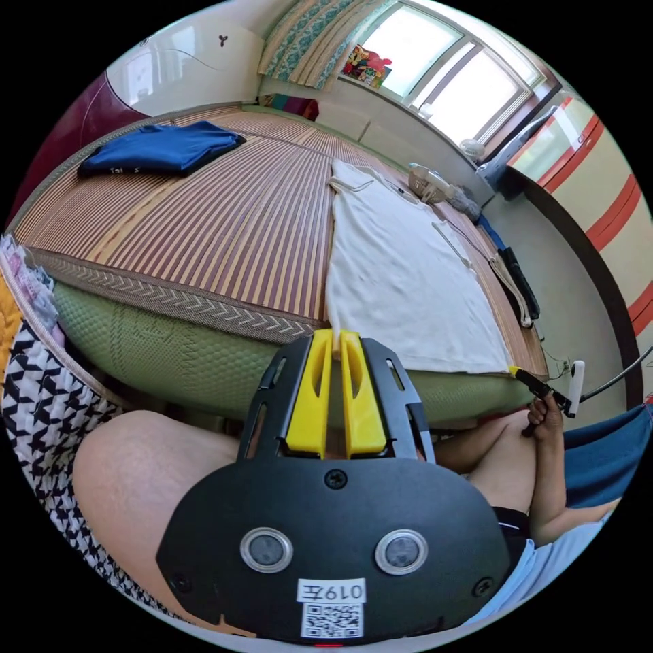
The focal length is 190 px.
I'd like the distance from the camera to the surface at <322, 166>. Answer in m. Roughly 0.525 meters.
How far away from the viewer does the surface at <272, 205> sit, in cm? Roughly 32.2 centimeters.
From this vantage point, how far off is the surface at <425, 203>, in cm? Roughly 99.5 centimeters.
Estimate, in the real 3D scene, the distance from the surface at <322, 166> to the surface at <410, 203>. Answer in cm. Roughly 41.4 centimeters.
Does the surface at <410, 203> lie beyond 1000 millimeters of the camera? No.
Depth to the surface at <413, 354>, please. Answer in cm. Roughly 32.0 centimeters.
